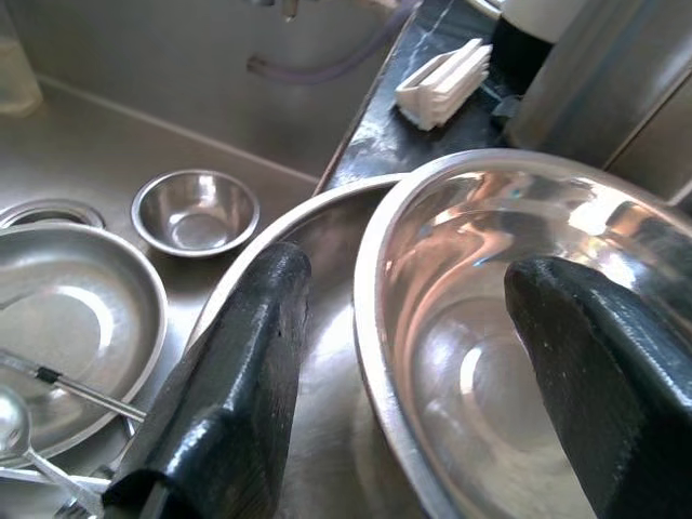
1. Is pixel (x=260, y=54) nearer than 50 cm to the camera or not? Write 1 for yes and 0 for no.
1
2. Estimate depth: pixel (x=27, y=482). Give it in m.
0.284 m.
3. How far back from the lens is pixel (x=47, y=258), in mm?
Depth: 371 mm.
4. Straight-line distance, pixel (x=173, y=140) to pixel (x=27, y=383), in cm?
Roughly 30.7 cm in a straight line.
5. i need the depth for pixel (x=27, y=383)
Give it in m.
0.322 m.
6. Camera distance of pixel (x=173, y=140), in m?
Roughly 0.520 m.
